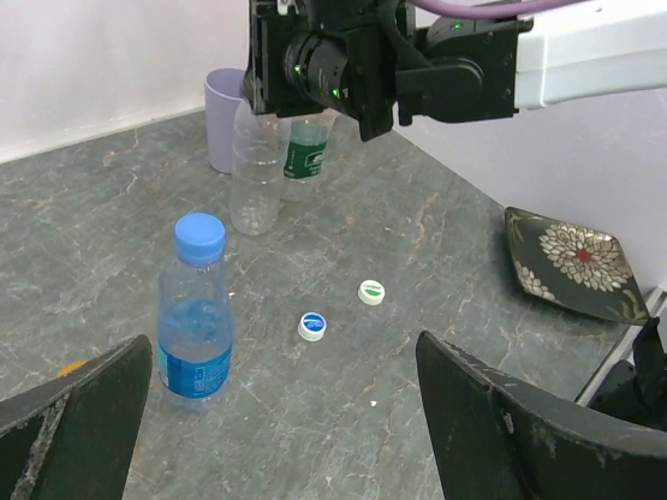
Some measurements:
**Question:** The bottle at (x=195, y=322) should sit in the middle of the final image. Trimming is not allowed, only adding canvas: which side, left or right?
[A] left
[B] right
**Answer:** A

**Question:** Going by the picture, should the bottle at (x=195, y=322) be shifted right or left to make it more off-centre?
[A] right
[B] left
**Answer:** B

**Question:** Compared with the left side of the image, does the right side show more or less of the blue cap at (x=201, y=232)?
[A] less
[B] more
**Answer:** A

